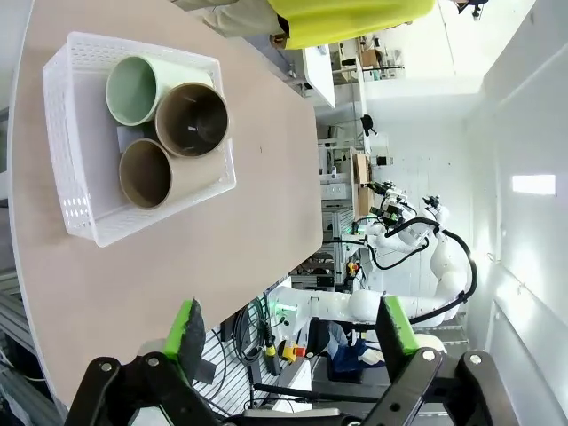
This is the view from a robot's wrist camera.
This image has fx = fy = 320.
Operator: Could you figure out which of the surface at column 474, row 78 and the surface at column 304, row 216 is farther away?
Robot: the surface at column 474, row 78
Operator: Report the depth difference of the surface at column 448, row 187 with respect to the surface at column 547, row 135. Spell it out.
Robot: two hundred twenty-nine centimetres
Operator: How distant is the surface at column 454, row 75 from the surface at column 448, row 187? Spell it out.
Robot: one hundred sixty-two centimetres
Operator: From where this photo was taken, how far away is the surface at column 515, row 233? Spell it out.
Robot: two hundred seventy-three centimetres
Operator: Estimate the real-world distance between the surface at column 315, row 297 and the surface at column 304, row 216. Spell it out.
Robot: thirty centimetres
